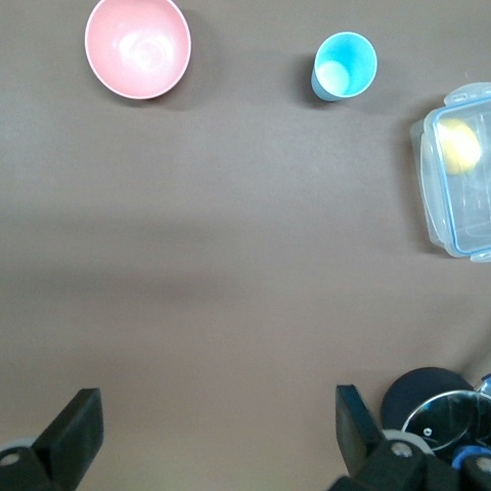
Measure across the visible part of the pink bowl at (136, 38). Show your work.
True size ≈ 13.6 cm
Edges: (86, 49), (190, 49)
Size in pixels = 190 − 86 = 104 px
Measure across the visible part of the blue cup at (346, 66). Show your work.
True size ≈ 8.4 cm
Edges: (314, 66), (376, 66)
Size in pixels = 376 − 314 = 62 px
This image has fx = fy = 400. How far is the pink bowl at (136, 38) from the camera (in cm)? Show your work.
Distance from the camera = focal length × true size ÷ size in pixels = 400 × 13.6 ÷ 104 = 52.3 cm
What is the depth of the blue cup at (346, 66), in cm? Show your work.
Distance from the camera = focal length × true size ÷ size in pixels = 400 × 8.4 ÷ 62 = 54.2 cm
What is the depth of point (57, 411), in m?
0.64
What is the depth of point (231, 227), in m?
0.59
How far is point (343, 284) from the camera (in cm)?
61.3
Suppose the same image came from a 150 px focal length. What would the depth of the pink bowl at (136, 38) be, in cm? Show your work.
Distance from the camera = focal length × true size ÷ size in pixels = 150 × 13.6 ÷ 104 = 19.6 cm
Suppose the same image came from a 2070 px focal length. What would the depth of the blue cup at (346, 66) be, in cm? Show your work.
Distance from the camera = focal length × true size ÷ size in pixels = 2070 × 8.4 ÷ 62 = 280.5 cm
